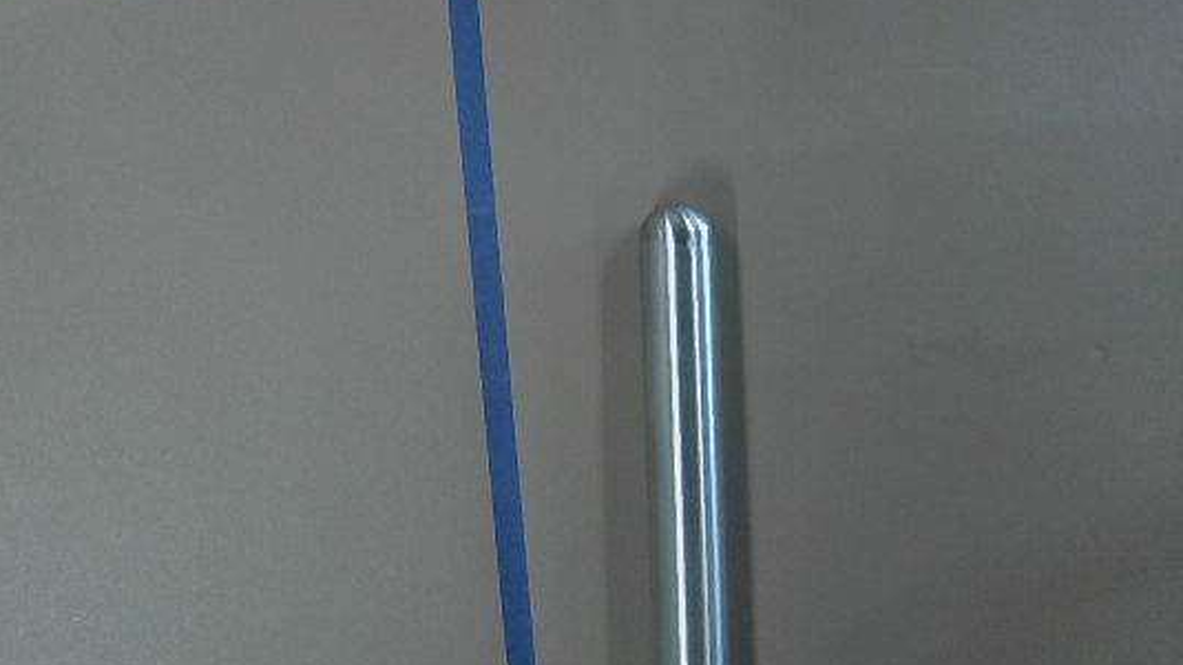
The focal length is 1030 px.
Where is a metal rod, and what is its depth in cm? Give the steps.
Pixel: (679, 250)
Edges: (651, 475), (720, 473)
Size in the image = √((720 - 651)² + (475 - 473)²) = 69 px
Physical size ≈ 2.2 cm
Distance = focal length · physical size / size in the image = 1030 · 2.2 / 69 = 32.8 cm
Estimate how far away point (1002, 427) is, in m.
0.352
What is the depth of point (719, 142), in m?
0.343
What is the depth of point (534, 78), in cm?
34.1
